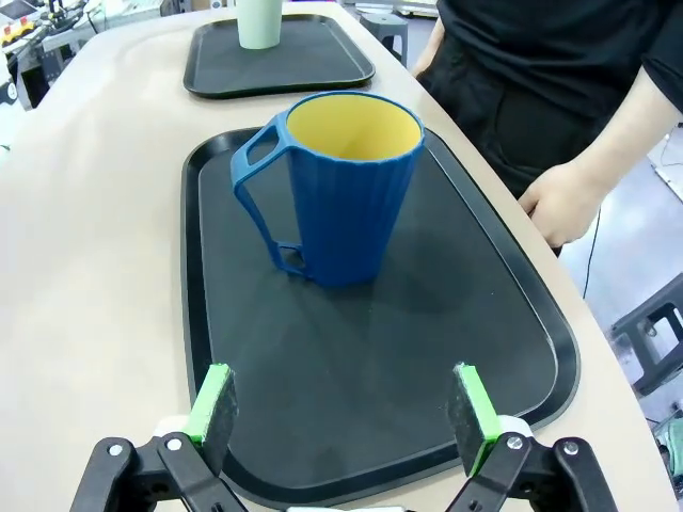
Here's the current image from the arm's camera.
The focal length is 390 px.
The spot at pixel <138, 362> lies at roughly 23.4 cm from the camera.
The spot at pixel <296, 357> has a depth from the camera of 24.5 cm.
The spot at pixel <609, 216> appears at a camera distance of 182.5 cm.
The vector from the spot at pixel <377, 429> to the spot at pixel <138, 362> has a length of 16.6 cm.
Seen from the camera, the spot at pixel <652, 371> lies further off than the spot at pixel <586, 320> by about 80.7 cm.
Looking through the camera, the spot at pixel <377, 429> is about 22.0 cm away.
